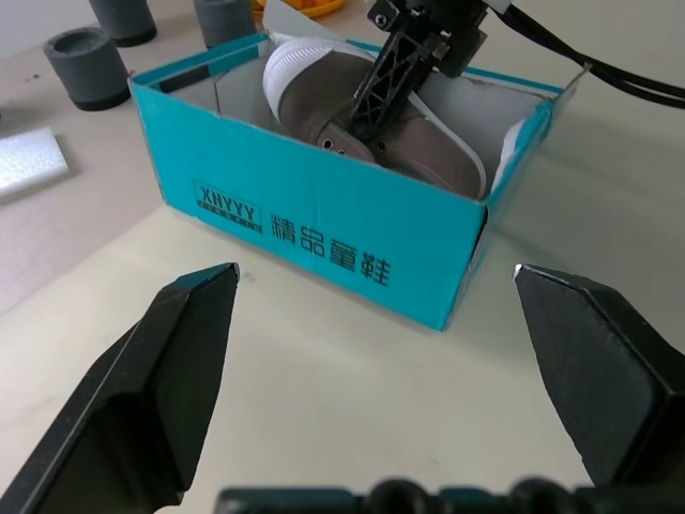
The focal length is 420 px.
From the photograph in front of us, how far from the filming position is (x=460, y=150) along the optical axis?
260 mm

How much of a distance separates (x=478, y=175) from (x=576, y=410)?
207 mm

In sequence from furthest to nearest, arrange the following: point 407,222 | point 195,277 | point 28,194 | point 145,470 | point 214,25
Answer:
point 214,25 > point 28,194 > point 407,222 > point 195,277 > point 145,470

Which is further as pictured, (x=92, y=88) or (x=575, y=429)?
(x=92, y=88)

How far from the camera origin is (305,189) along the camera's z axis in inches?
8.81

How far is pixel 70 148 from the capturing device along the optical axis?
15.34 inches

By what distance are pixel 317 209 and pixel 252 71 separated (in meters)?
0.160

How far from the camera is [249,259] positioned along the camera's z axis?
0.932ft

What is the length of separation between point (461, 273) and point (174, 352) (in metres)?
0.158

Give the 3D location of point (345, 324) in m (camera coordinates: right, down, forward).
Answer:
(0.003, 0.039, 0.247)

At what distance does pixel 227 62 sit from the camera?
305 millimetres

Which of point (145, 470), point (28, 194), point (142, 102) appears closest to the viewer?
point (145, 470)

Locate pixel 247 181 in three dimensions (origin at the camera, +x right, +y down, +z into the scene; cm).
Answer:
(-5.4, -4.5, 24.6)

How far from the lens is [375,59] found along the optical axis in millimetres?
270

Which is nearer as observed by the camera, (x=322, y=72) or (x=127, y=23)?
(x=322, y=72)

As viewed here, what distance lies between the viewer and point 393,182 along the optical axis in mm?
192

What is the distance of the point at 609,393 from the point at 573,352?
0.036 ft

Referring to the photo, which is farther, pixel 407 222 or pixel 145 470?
pixel 407 222

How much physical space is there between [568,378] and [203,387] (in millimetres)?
69

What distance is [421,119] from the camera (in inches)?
10.30

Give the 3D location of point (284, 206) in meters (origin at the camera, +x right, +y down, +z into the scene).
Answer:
(-0.032, -0.030, 0.241)

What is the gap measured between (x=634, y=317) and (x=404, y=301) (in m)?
0.163

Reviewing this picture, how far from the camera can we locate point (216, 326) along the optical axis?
0.087 meters
